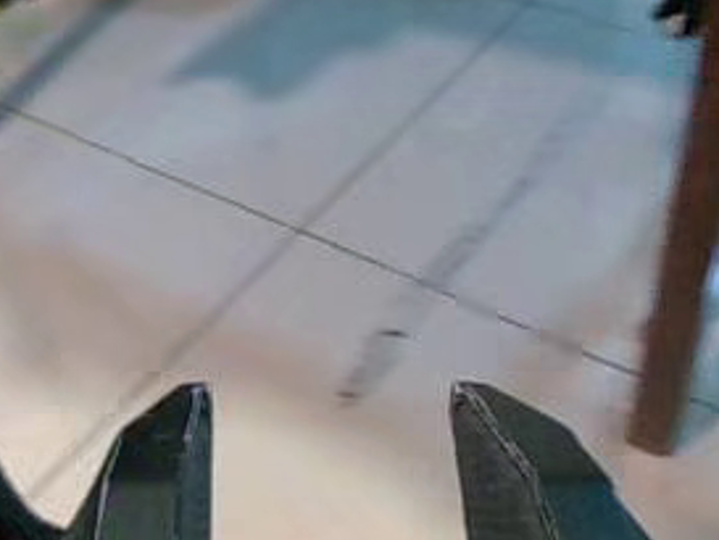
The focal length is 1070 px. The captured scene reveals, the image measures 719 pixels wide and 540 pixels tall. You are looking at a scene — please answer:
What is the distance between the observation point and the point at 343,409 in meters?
1.012

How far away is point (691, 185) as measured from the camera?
0.769 meters

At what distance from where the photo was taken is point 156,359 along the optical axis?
1069mm

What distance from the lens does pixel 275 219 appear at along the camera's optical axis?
120.5 centimetres

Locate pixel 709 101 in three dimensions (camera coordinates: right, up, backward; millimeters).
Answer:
(224, 109, -720)

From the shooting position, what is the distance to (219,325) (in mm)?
1099

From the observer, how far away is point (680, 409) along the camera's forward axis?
92.8 cm

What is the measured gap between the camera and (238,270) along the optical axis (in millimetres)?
1155

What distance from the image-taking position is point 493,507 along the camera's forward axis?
0.325ft

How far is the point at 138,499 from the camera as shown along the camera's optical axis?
0.287 feet
